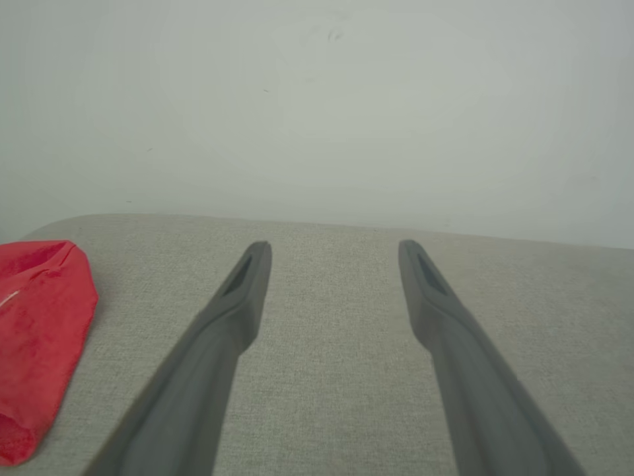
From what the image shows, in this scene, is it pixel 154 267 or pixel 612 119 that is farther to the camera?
pixel 612 119

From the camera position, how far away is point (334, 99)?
53.7 centimetres

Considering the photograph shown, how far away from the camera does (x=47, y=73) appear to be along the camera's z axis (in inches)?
21.27

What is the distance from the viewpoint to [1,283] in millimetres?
273

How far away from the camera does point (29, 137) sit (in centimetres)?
59.8

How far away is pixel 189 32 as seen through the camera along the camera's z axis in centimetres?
50.0

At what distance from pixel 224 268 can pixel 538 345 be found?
12.76 inches

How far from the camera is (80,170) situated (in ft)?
2.051

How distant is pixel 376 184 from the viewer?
0.610 m

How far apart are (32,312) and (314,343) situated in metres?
0.224

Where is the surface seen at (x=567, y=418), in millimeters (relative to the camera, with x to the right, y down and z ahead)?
(187, 136, 222)

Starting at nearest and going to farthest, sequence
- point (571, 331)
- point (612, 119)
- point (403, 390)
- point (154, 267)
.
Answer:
point (403, 390) < point (571, 331) < point (154, 267) < point (612, 119)

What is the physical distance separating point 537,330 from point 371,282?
170 mm

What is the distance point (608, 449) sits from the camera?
20.4cm

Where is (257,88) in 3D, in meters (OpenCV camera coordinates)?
(-0.099, -0.250, 0.536)

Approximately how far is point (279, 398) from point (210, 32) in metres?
0.528

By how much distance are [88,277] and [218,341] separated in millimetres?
278

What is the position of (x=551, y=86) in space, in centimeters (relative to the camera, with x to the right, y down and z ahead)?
(40.4, -26.2, 50.5)

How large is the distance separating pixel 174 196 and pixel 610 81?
82.7cm

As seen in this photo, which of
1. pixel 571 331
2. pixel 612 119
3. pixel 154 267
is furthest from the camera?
pixel 612 119

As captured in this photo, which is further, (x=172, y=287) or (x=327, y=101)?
(x=327, y=101)

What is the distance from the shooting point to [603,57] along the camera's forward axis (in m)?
0.475
